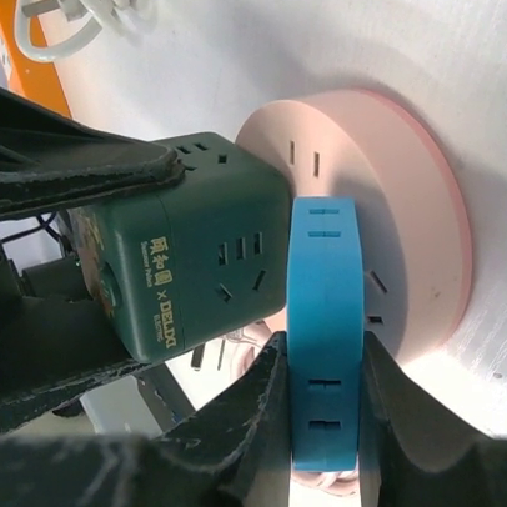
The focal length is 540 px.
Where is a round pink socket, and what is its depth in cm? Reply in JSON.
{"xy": [341, 139], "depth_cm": 15.2}
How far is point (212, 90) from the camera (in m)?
0.259
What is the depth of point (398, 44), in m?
0.162
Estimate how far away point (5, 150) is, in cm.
14.7
